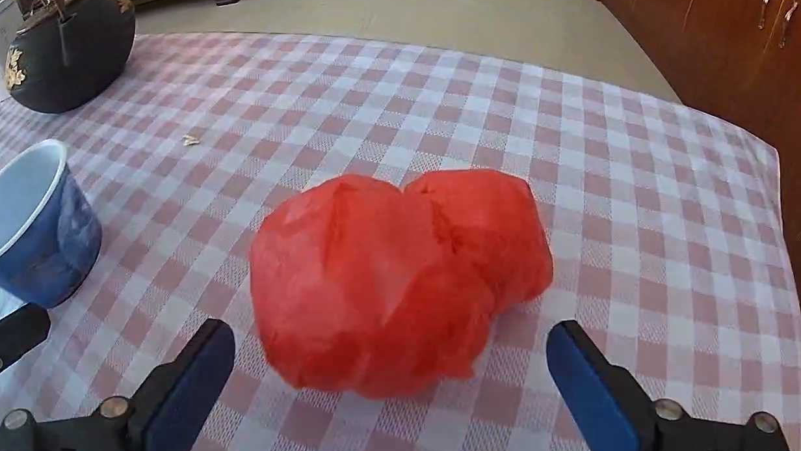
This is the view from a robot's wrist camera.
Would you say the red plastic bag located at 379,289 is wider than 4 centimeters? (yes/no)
yes
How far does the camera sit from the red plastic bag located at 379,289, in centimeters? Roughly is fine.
9
